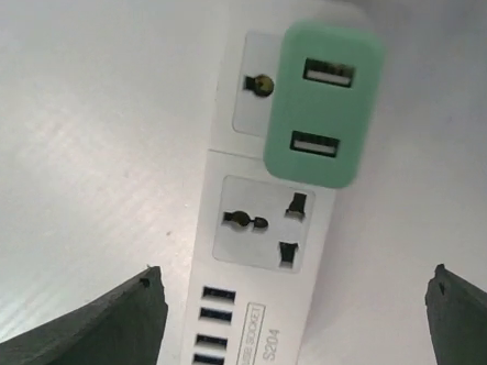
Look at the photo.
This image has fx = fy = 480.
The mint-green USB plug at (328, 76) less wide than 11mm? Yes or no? No.
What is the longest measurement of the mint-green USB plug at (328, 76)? 39mm.
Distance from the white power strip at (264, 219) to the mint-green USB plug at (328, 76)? 71mm.
